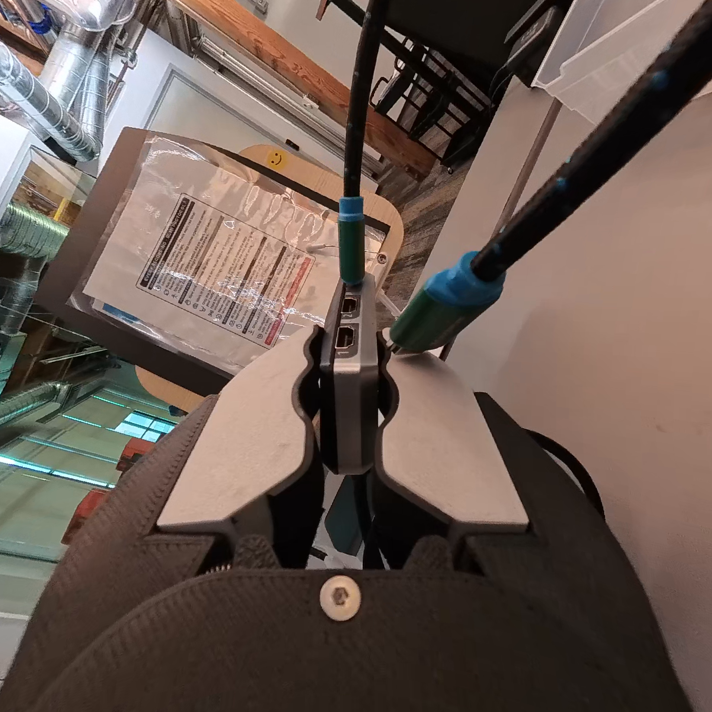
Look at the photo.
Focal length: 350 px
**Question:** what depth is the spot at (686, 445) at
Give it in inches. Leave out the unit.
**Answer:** 8.5

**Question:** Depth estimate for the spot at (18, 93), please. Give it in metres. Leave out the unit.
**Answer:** 2.066

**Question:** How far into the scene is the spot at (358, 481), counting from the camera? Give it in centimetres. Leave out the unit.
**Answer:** 13.6

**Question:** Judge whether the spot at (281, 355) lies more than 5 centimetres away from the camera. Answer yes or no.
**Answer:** Yes

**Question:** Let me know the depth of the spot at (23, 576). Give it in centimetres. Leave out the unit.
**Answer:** 248.9

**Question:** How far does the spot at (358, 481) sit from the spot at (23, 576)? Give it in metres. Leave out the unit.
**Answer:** 3.712

